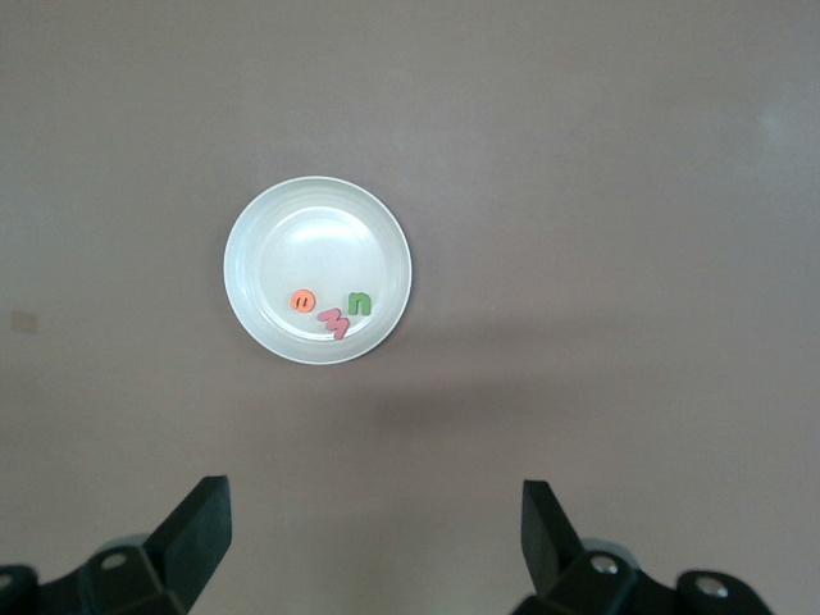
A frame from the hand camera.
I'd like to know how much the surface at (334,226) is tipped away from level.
2 degrees
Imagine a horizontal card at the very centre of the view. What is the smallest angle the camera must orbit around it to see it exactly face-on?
7 degrees
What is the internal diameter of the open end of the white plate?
18.7 centimetres
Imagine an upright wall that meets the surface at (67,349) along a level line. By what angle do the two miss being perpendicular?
0 degrees
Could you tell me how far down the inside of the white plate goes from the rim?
1.8 centimetres
